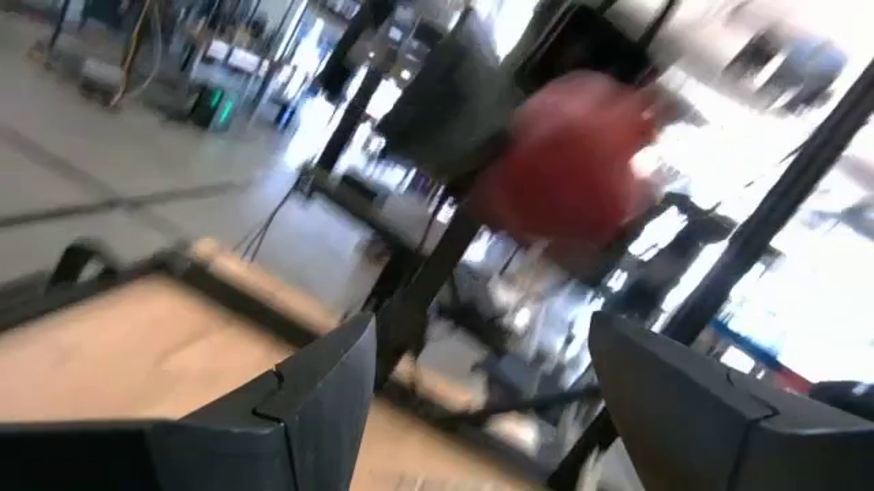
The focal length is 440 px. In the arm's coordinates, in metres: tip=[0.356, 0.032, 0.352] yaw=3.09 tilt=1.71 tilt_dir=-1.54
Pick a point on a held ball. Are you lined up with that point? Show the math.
Held ball: pixel (574, 150)
Spot straight below the gripper: (481, 326)
Offset right in the picture ≈ -0.002 m
Offset up in the picture ≈ 0.005 m
Picture right, in the arm's axes = (cos(yaw), sin(yaw)) = (cos(3.09), sin(3.09)) = (-0.999, 0.052)
Picture up, in the arm's axes = (-sin(yaw), cos(yaw)) = (-0.052, -0.999)
Move = offset right · picture right + offset up · picture up = -0.002 · (-0.999, 0.052) + 0.005 · (-0.052, -0.999) = (0.002, -0.005) m
Goal = tip + move = (0.356, 0.032) + (0.002, -0.005) = (0.358, 0.027) m
Length of the move = √(0.002² + (-0.005)²) = 0.005 m
Lined up (within 0.02 m)? 0.005 < 0.02, so yes
